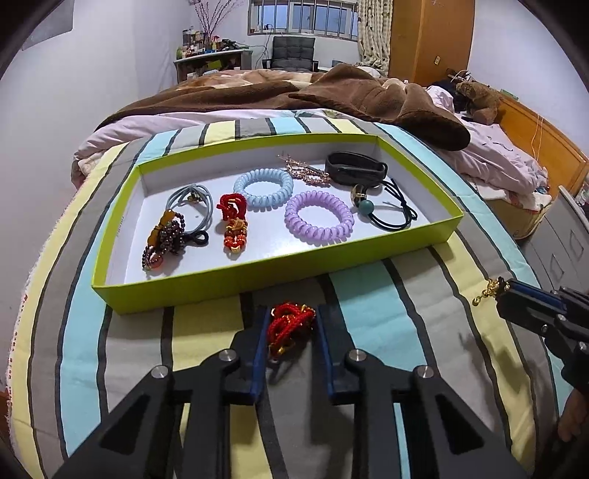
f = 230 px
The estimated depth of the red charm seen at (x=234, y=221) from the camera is 0.157 m.
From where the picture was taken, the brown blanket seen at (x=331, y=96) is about 0.522 m away.
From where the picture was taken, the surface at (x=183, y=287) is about 0.111 m away.
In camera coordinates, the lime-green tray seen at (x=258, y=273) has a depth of 0.120 m.
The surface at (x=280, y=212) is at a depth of 0.180 m.
